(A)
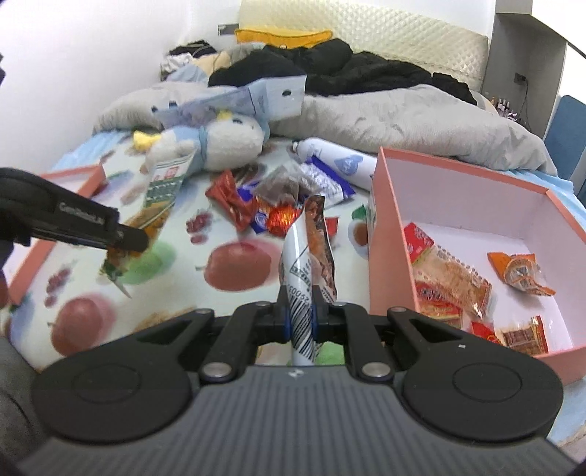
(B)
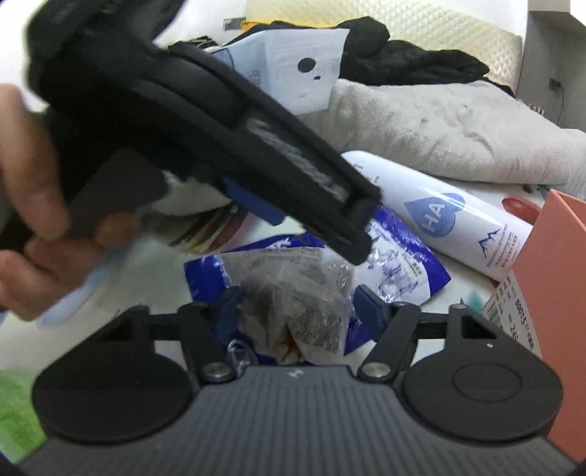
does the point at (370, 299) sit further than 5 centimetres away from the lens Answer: yes
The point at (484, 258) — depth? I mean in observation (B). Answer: I'd say 19.0 centimetres.
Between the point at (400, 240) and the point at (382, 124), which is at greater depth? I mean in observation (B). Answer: The farther one is the point at (382, 124).
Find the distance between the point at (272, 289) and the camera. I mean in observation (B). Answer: That's 12.7 centimetres.
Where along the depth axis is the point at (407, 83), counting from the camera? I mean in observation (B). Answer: Estimated at 47.8 centimetres.
